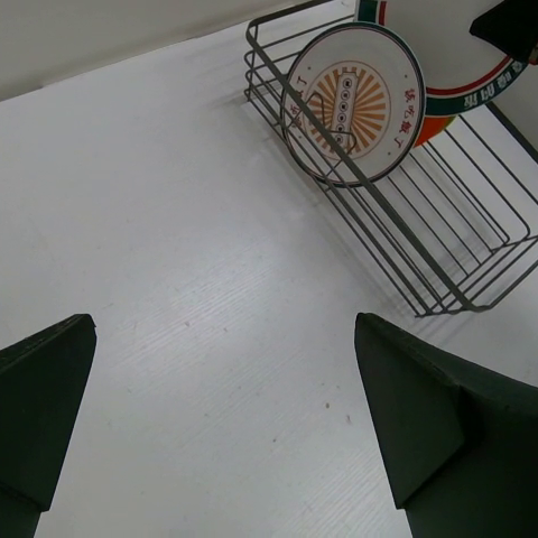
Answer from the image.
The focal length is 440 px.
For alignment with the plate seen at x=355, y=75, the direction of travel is right.
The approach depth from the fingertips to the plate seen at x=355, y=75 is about 15.8 in.
